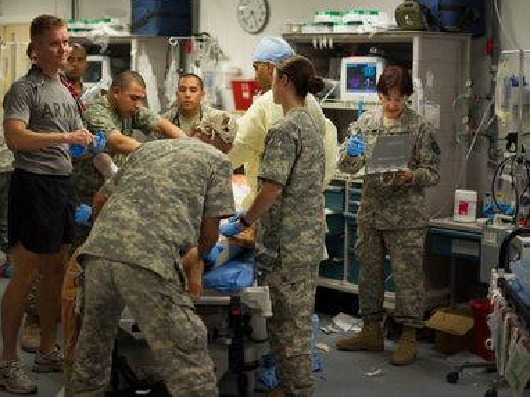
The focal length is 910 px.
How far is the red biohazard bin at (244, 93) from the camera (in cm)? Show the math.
Endpoints: (244, 79), (244, 110)
Physical size ≈ 26.6 cm
Apparent size = 110 − 79 = 31 px
Depth = focal length × physical size / apparent size = 910 × 26.6 / 31 = 780.8 cm
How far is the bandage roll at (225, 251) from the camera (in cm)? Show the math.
Endpoints: (230, 238), (212, 269)
Physical size ≈ 17.1 cm
Apparent size = √((230 − 212)² + (269 − 238)²) = 36 px
Depth = focal length × physical size / apparent size = 910 × 17.1 / 36 = 432.3 cm
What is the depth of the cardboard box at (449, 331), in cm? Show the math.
Endpoints: (424, 325), (473, 325)
Physical size ≈ 30.8 cm
Apparent size = 473 − 424 = 49 px
Depth = focal length × physical size / apparent size = 910 × 30.8 / 49 = 572.0 cm
